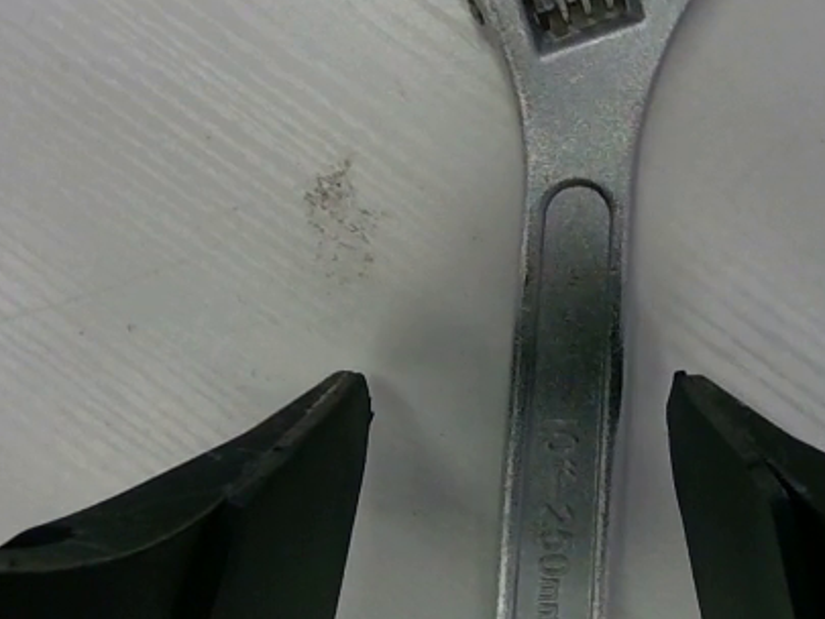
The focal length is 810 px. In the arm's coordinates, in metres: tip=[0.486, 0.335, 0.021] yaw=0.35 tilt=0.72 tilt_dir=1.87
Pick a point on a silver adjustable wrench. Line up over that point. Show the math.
Silver adjustable wrench: pixel (561, 404)
Spot straight below the gripper: (513, 382)
Gap right in the picture ≈ 0.009 m
Gap up in the picture ≈ -0.004 m
Picture right, in the arm's axes = (cos(yaw), sin(yaw)) = (cos(0.35), sin(0.35)) = (0.939, 0.343)
Picture up, in the arm's axes = (-sin(yaw), cos(yaw)) = (-0.343, 0.939)
Move = gap right * picture right + gap up * picture up = 0.009 * (0.939, 0.343) + (-0.004) * (-0.343, 0.939) = (0.010, -0.001) m
Target = tip + move = (0.486, 0.335) + (0.010, -0.001) = (0.496, 0.334) m
Length of the move = sqrt(0.010^2 + (-0.001)^2) = 0.010 m
Lined up to begin with (within 0.02 m)? 0.010 < 0.02, so yes
